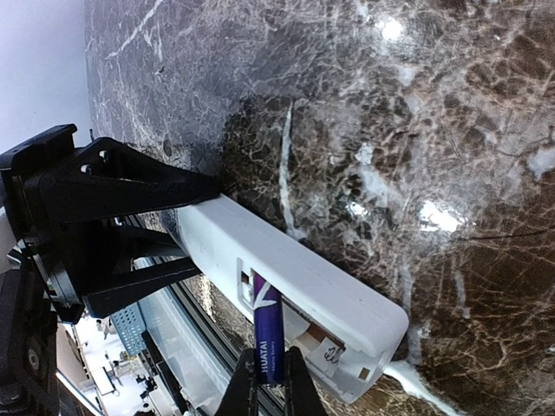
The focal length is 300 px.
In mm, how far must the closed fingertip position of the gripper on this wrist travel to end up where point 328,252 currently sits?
42

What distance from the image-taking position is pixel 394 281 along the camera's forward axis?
8.0 cm

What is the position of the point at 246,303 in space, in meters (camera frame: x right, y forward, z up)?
(-0.009, 0.114, -0.038)

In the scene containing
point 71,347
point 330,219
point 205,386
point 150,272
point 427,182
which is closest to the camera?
point 427,182

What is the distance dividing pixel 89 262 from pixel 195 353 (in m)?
0.215

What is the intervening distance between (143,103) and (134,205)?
135 mm

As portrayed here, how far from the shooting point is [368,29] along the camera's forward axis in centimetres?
6.3

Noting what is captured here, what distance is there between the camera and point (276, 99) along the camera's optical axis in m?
0.097

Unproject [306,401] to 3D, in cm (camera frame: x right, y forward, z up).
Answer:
(0.9, 6.2, -4.7)

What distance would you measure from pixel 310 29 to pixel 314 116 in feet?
0.088

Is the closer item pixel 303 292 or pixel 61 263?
pixel 303 292

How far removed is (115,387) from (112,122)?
3608mm

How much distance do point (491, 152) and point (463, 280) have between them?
0.105 feet

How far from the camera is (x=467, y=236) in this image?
2.33 inches

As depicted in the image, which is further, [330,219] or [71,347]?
[71,347]

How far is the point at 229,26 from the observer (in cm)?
10.4

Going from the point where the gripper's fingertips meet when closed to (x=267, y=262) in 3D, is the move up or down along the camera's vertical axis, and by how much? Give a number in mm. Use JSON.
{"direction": "up", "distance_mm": 35}

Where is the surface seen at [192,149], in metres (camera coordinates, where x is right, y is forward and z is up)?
(-0.044, 0.162, 0.034)

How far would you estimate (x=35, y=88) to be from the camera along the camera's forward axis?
462 mm

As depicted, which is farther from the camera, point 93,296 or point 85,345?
point 85,345

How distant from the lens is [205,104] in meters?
0.136

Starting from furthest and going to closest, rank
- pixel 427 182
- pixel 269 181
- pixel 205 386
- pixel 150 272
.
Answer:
pixel 205 386 > pixel 150 272 > pixel 269 181 > pixel 427 182

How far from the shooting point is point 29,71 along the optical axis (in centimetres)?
43.4

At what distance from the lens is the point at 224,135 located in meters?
0.130

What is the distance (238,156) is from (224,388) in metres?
0.253

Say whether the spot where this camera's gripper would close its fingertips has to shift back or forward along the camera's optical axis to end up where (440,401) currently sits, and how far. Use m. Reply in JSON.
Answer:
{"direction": "back", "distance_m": 0.020}

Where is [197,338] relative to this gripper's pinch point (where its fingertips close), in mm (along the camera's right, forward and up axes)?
(-73, 183, -80)
